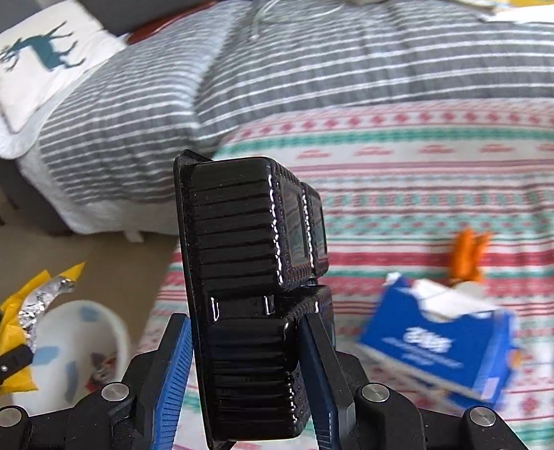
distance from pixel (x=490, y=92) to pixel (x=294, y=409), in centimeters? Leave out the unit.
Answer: 44.3
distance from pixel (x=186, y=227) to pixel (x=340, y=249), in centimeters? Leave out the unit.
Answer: 21.2
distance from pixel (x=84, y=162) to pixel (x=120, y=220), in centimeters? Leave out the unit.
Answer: 18.4
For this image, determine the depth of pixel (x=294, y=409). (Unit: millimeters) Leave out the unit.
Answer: 107
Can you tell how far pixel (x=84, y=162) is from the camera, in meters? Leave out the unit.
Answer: 0.622
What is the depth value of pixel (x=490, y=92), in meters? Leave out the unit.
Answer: 0.362
